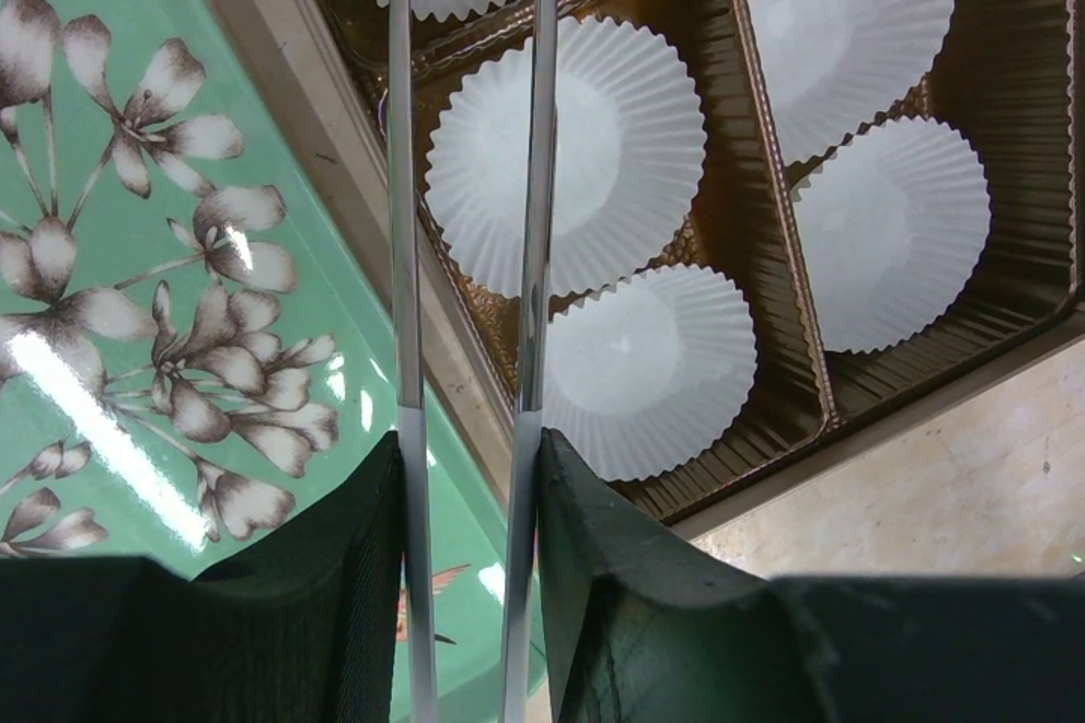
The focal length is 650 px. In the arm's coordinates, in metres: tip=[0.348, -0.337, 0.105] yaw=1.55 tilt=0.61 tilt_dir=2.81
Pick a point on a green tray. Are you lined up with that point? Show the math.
Green tray: pixel (140, 398)
Spot straight below the gripper: (423, 353)
Gap right in the image ~ -0.092 m
Gap up in the image ~ -0.011 m
Image right, in the arm's axes = (cos(yaw), sin(yaw)) = (cos(1.55), sin(1.55)) = (0.021, 1.000)
Image up, in the arm's axes = (-sin(yaw), cos(yaw)) = (-1.000, 0.021)
Move = gap right * image right + gap up * image up = -0.092 * (0.021, 1.000) + (-0.011) * (-1.000, 0.021) = (0.009, -0.092) m
New position = tip + move = (0.348, -0.337) + (0.009, -0.092) = (0.357, -0.429) m
Distance to move = sqrt(0.009**2 + (-0.092)**2) = 0.092 m
Lined up (within 0.02 m)? 0.092 >= 0.02, so no
